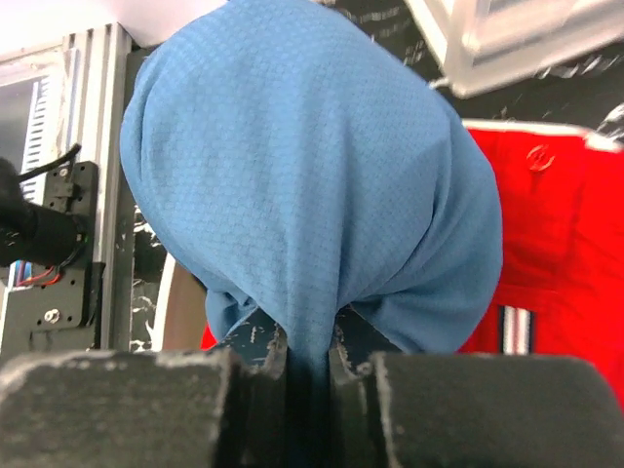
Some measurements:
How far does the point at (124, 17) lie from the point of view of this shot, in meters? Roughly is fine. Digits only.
0.51
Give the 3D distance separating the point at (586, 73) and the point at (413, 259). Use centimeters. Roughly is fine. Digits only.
38
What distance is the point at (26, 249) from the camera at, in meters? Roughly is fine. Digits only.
0.37
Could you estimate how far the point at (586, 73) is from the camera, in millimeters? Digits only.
366
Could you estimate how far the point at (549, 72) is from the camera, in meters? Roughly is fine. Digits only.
0.37
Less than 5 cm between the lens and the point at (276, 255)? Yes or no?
No
